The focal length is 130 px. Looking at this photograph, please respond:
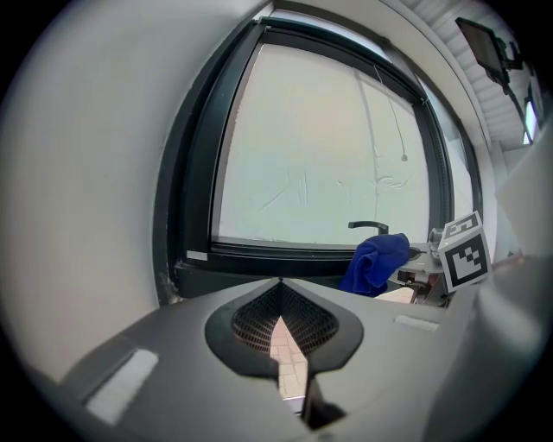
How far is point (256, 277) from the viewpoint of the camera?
194mm

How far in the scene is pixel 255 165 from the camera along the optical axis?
0.274 meters

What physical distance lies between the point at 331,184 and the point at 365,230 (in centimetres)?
16.2

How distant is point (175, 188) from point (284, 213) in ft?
0.694

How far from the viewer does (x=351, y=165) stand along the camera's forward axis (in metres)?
0.307

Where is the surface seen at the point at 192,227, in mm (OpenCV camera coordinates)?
(-131, 14, 179)

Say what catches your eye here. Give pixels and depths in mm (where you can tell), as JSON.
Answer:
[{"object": "cloth", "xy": [374, 263], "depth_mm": 174}, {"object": "knob", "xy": [403, 158]}]

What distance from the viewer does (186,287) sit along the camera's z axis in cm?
17.7

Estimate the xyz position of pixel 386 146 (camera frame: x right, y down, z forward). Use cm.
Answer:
(36.5, -24.3, 33.0)

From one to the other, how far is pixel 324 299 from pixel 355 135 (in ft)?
1.401

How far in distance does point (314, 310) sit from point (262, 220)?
0.733 ft

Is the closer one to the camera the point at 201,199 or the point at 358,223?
the point at 201,199

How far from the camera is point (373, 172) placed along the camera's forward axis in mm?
320

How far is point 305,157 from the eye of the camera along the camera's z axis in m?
0.289

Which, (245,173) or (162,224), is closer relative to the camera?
(162,224)

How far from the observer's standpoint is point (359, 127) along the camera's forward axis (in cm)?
31.2

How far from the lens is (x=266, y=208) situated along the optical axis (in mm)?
280
